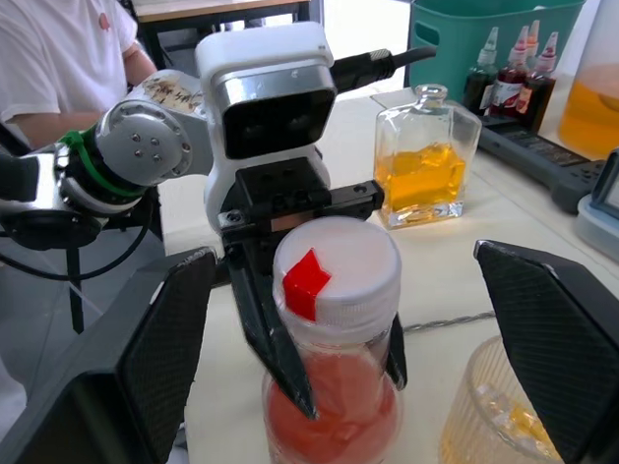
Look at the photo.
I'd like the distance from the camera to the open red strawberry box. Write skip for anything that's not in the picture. skip
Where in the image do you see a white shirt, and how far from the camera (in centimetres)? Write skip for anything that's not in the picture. (54,56), 85.4 cm
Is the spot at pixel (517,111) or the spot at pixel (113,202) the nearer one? the spot at pixel (113,202)
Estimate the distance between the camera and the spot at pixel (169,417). around 7.1 cm
